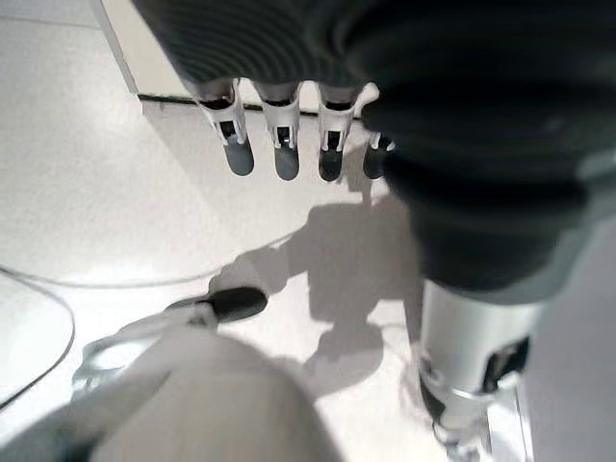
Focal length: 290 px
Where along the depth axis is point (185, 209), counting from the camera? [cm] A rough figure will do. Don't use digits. fifty-nine centimetres
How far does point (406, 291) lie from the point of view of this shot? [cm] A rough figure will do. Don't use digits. sixty-eight centimetres
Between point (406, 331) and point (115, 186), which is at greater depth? point (406, 331)
